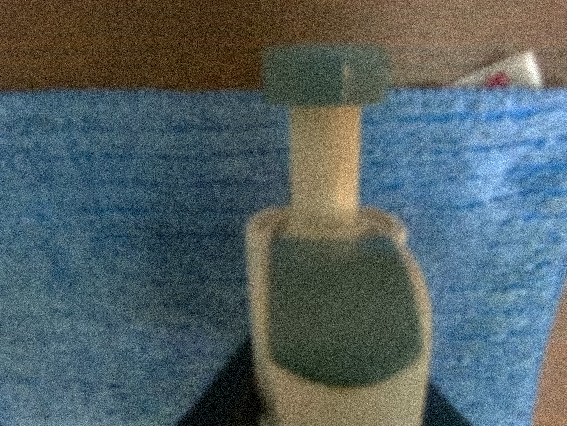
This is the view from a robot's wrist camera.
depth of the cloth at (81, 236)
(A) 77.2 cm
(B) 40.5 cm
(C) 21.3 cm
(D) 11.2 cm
(D)
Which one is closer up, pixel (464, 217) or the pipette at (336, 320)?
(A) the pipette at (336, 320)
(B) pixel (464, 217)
(A)
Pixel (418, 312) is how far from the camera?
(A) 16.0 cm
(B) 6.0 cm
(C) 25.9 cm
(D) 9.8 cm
(B)
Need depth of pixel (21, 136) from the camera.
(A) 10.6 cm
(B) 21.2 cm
(A)
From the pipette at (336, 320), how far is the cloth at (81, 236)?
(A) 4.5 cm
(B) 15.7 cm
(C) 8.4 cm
(C)
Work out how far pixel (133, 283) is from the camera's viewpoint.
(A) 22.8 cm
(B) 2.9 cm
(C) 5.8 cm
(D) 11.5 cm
(D)
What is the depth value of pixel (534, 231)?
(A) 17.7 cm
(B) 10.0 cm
(B)
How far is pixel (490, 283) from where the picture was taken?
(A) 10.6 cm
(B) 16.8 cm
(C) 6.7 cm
(A)
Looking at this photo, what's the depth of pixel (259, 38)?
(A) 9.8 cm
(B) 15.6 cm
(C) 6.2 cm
(A)
